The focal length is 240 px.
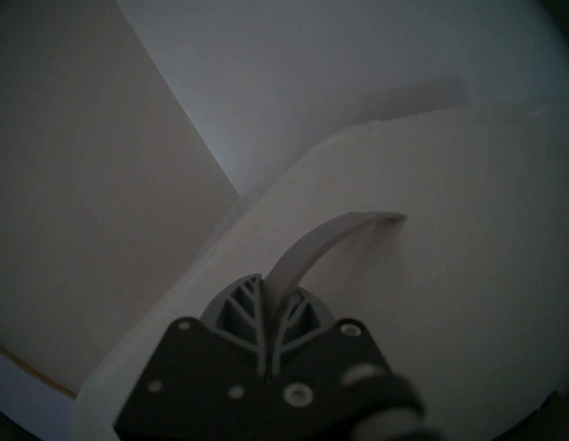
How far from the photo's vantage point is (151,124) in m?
0.404

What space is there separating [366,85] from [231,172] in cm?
34.0

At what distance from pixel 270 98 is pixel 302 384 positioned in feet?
1.339

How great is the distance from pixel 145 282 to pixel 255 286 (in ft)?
1.213

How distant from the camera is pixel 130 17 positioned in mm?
334

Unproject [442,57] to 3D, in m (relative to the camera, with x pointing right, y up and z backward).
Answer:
(0.201, 0.203, -0.252)

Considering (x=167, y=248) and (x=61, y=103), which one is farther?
(x=167, y=248)

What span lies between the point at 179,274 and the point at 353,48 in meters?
0.477

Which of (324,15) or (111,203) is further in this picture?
(111,203)

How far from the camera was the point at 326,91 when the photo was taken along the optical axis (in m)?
0.342

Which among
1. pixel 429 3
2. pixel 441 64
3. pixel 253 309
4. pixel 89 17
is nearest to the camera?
pixel 253 309

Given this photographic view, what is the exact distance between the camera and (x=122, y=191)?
36.2 centimetres

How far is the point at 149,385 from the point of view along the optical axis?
5.0 cm

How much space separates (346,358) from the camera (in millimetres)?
66

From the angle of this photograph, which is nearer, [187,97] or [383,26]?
[383,26]

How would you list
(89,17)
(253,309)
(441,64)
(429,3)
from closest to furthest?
(253,309), (429,3), (441,64), (89,17)

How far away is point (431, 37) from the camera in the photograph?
0.788ft

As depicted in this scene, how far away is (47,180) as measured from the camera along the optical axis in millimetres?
267

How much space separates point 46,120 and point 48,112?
14 mm

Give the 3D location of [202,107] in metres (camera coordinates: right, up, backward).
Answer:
(-0.161, 0.224, -0.439)

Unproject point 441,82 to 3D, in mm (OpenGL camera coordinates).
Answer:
(208, 180, -274)

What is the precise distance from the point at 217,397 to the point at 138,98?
0.490 metres

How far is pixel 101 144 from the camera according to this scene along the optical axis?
0.331 metres
